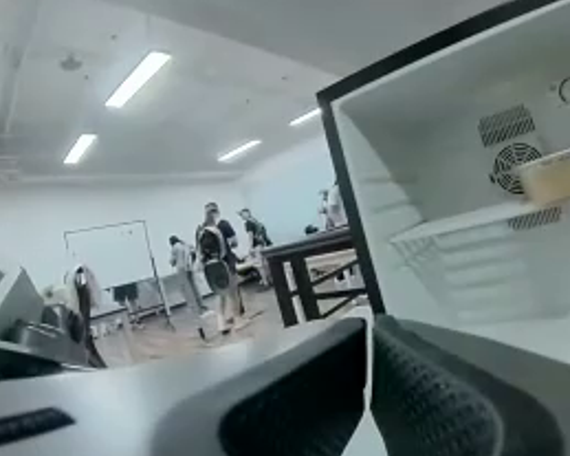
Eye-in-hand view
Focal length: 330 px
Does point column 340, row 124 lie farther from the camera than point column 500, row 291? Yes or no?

No

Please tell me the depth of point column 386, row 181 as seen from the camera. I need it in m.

0.450 m

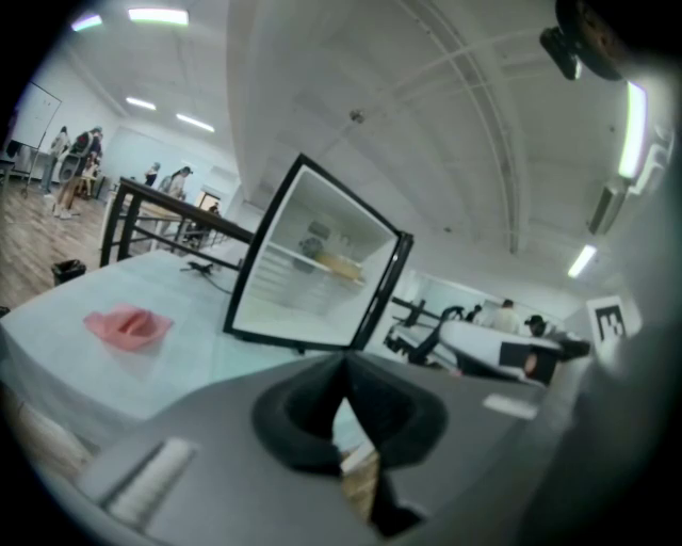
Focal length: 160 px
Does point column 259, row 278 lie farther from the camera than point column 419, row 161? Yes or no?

No

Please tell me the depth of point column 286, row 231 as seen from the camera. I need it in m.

0.521 m

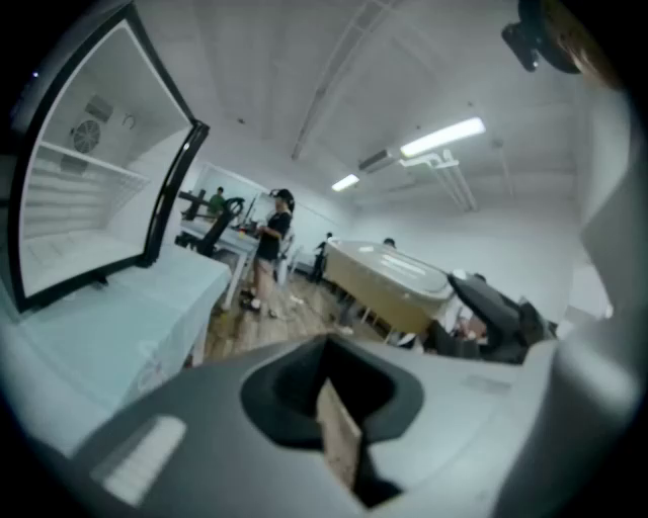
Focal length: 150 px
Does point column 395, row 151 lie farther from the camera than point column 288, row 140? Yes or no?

No

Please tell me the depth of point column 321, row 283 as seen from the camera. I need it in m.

4.542 m

